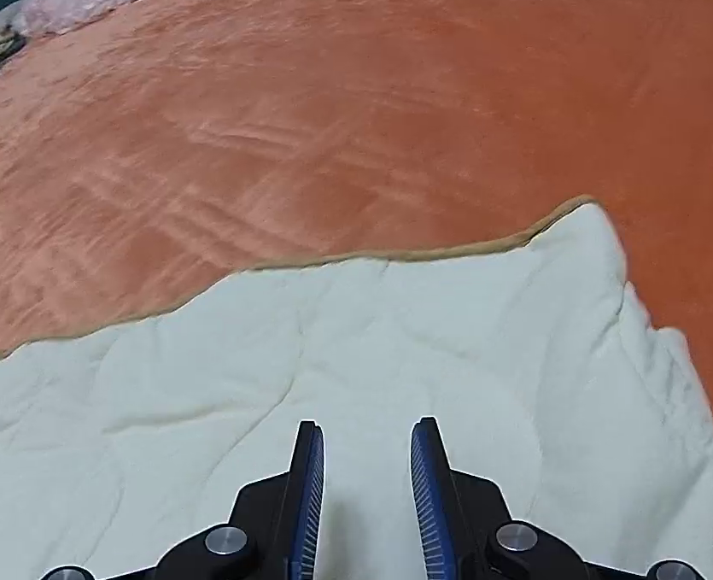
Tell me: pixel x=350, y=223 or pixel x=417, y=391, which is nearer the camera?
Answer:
pixel x=417, y=391
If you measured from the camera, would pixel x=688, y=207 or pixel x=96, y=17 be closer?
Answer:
pixel x=688, y=207
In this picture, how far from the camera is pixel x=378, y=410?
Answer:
16 cm
